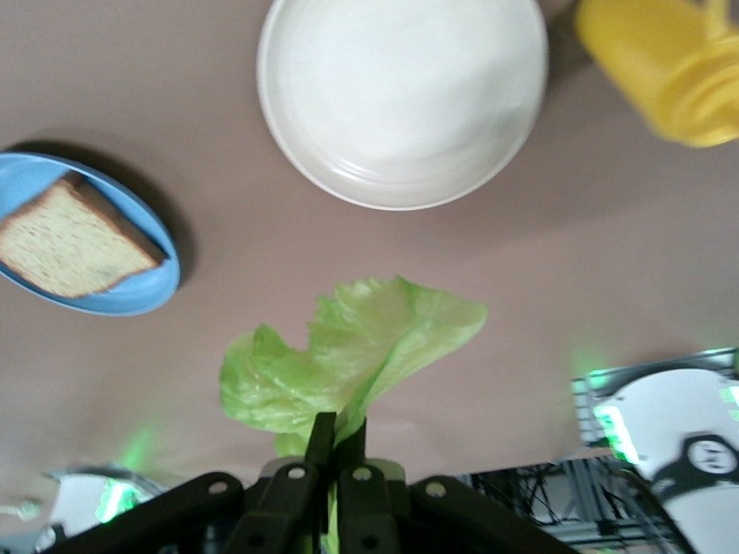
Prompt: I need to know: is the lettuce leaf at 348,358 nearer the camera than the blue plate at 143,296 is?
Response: Yes.

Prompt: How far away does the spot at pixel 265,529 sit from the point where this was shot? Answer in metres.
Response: 0.090 m.

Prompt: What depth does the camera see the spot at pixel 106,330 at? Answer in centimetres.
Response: 57.0 cm.

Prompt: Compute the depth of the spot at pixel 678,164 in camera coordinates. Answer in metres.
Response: 0.373 m.

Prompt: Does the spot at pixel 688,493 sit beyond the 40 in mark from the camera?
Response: No.

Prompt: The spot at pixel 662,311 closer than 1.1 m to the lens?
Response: Yes.

